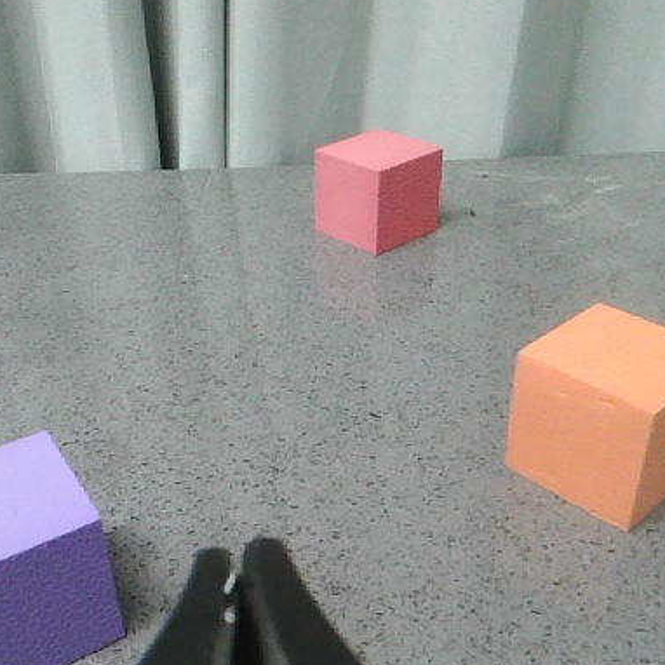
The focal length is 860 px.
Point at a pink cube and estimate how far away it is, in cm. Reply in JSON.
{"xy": [376, 176], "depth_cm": 54.8}
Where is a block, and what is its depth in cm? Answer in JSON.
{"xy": [617, 390], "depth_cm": 33.3}
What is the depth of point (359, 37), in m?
0.70
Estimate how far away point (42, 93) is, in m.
0.74
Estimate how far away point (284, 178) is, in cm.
70.5
